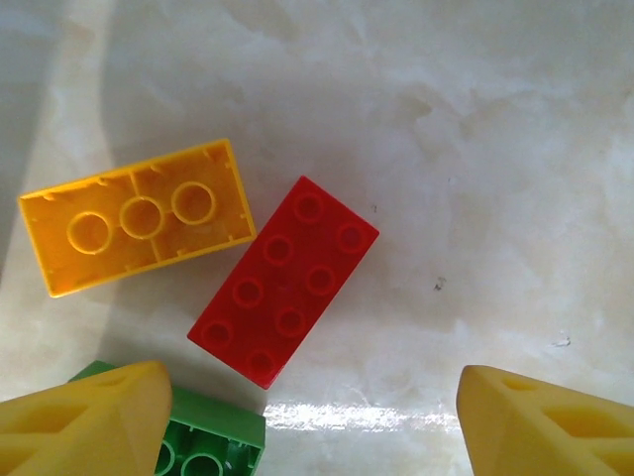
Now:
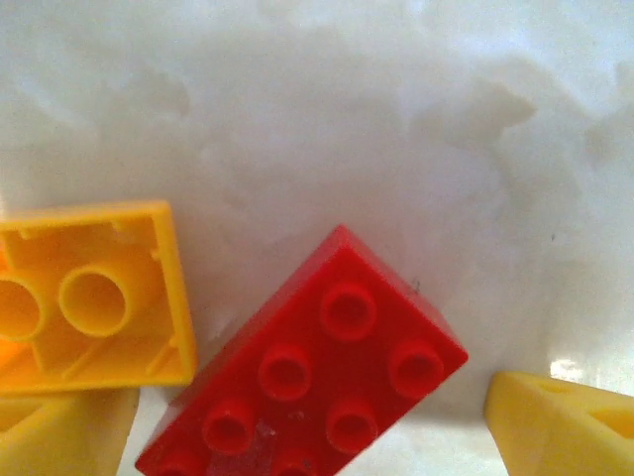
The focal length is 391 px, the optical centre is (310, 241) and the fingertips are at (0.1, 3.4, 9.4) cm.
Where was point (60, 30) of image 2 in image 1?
[169, 55]
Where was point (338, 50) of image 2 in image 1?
[327, 74]
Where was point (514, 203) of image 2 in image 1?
[426, 160]
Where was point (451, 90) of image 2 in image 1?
[387, 98]
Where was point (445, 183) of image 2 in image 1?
[387, 148]
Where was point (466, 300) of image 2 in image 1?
[404, 218]
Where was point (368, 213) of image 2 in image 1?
[344, 163]
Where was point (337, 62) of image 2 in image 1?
[326, 81]
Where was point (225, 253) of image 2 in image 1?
[262, 185]
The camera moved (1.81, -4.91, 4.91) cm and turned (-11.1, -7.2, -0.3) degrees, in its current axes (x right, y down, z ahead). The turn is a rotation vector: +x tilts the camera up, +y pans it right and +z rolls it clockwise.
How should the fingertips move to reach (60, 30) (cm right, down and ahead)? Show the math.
Match in image 1: (169, 55)
Lens distortion: small
Without the rotation = (169, 55) rotated by (11.1, 7.2, 0.3) degrees = (210, -39)
Shift in x = 210 − 60 = 150 px
Pixels from centre = 210 − 310 = -100 px
Depth = (focal length × move right − pixels from centre × move ahead) ÷ shift = (391 × 1.81 − (-100) × 4.91) ÷ 150 = (707.71 − (-491)) ÷ 150 = 1198.71 ÷ 150 = 8.0 cm
Right of the camera = (x − centre x) × depth ÷ focal length = (60 − 310) × 8.0 ÷ 391 = -5.1 cm
Down from the camera = (y − centre y) × depth ÷ focal length = (30 − 241) × 8.0 ÷ 391 = -4.3 cm
Offset = (right, down, depth) − fingertips = (-5.1, -4.3, 8.0) − (0.1, 3.4, 9.4) = (-5.2, -7.7, -1.4) cm
Between the fingers? no
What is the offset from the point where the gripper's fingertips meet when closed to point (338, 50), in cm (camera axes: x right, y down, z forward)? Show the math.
Match in image 1: (327, 74)
Lens distortion: small
Without the rotation = (327, 74) rotated by (11.1, 7.2, 0.3) degrees = (383, -28)
Shift in y = -28 − 50 = -78 px
Pixels from centre = -28 − 241 = -269 px
Depth = (focal length × move down − pixels from centre × move ahead) ÷ shift = (391 × (-4.91) − (-269) × 4.91) ÷ (-78) = (-1919.81 − (-1320.79)) ÷ (-78) = -599.02 ÷ (-78) = 7.7 cm
Right of the camera = (x − centre x) × depth ÷ focal length = (338 − 310) × 7.7 ÷ 391 = 0.6 cm
Down from the camera = (y − centre y) × depth ÷ focal length = (50 − 241) × 7.7 ÷ 391 = -3.8 cm
Offset = (right, down, depth) − fingertips = (0.6, -3.8, 7.7) − (0.1, 3.4, 9.4) = (0.5, -7.2, -1.7) cm
Between the fingers? no
